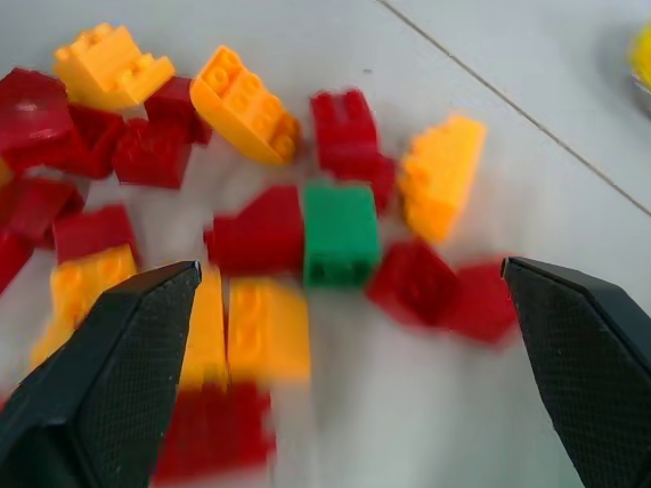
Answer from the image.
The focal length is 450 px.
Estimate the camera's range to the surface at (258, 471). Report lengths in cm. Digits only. 15.5
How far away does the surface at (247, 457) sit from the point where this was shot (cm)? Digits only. 14.5
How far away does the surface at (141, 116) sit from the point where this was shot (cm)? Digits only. 22.7
